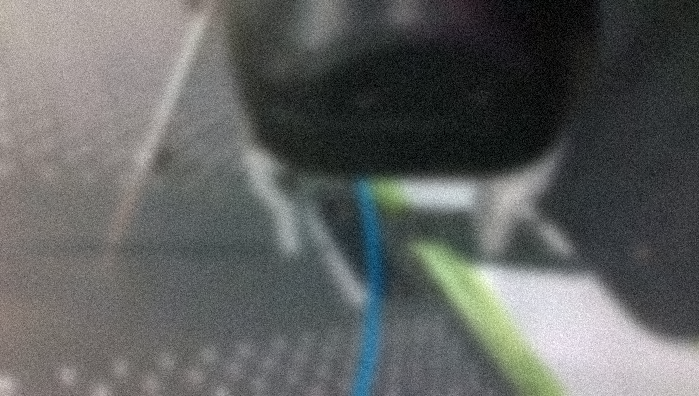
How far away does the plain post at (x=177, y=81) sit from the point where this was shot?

approximately 29.5 centimetres

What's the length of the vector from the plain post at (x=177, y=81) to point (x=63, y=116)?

approximately 8.0 centimetres

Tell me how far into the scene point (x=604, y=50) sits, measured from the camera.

approximately 68.3 centimetres

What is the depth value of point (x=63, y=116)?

approximately 31.1 centimetres

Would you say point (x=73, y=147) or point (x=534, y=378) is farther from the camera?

point (x=534, y=378)

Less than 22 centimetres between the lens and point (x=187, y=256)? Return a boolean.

false

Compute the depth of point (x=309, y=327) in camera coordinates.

approximately 28.7 centimetres

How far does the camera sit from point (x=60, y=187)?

approximately 26.8 centimetres

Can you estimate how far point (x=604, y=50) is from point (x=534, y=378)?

approximately 50.7 centimetres

